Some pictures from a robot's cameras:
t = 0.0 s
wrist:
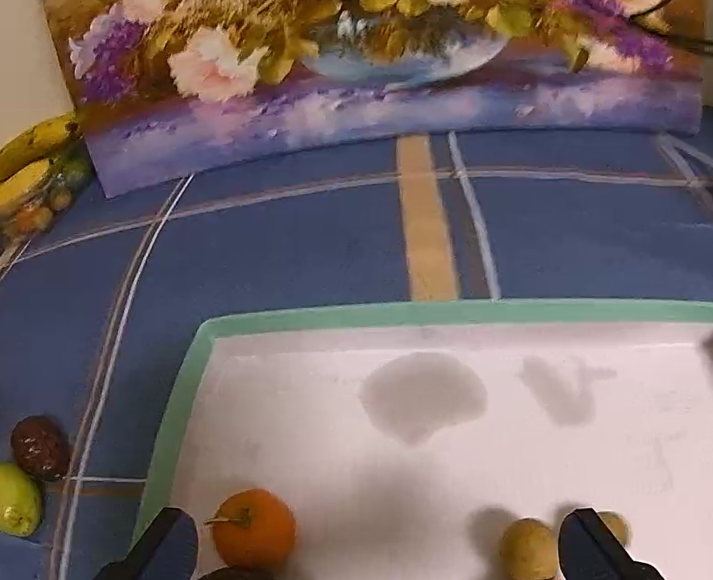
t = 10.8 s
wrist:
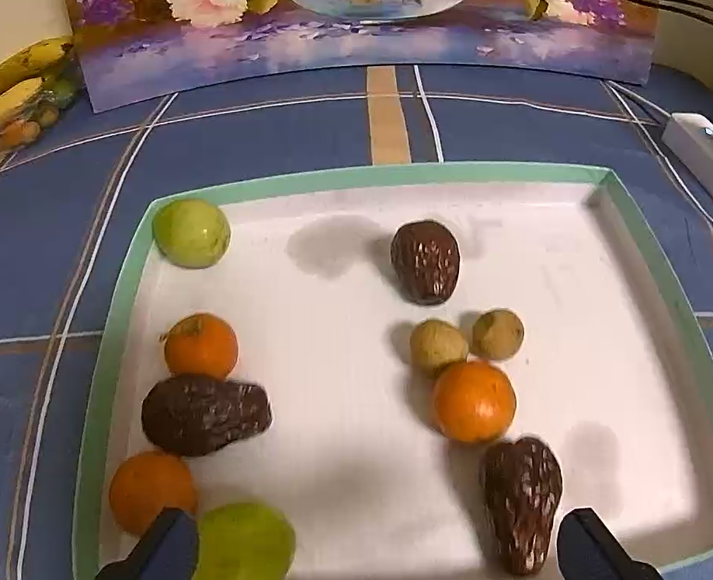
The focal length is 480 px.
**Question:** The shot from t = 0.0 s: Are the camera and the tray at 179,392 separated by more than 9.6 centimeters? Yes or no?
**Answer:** yes

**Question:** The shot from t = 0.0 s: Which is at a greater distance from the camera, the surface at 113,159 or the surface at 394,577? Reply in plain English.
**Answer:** Seen from the camera, of the surface at 113,159 and the surface at 394,577 the further one is the surface at 113,159.

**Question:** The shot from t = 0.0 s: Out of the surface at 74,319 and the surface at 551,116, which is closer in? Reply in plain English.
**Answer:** Checking the surface at 74,319 against the surface at 551,116, the one with less depth is the surface at 74,319.

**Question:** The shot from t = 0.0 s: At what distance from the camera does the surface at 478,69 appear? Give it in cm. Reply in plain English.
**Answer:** The surface at 478,69 sits 36 centimeters from the camera.

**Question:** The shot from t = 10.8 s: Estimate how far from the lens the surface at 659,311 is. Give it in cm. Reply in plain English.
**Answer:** The surface at 659,311 appears at a camera distance of 23 centimeters.

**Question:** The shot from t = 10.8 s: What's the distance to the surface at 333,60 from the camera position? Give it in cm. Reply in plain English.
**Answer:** The surface at 333,60 sits 42 centimeters from the camera.

